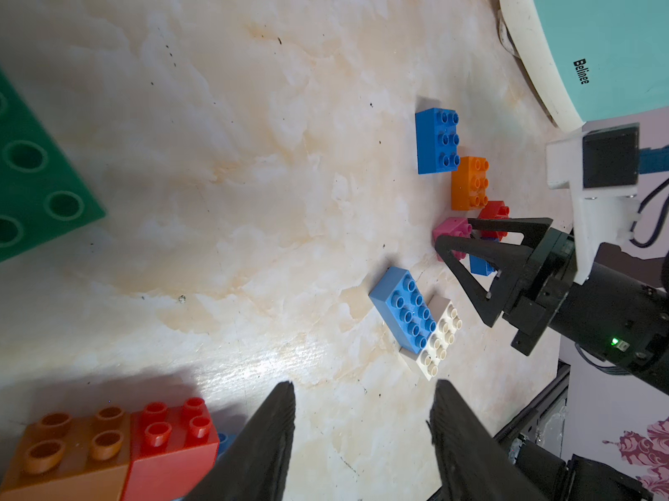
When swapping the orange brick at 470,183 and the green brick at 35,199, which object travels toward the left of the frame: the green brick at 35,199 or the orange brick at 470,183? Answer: the orange brick
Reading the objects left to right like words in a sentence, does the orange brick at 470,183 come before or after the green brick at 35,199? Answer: after
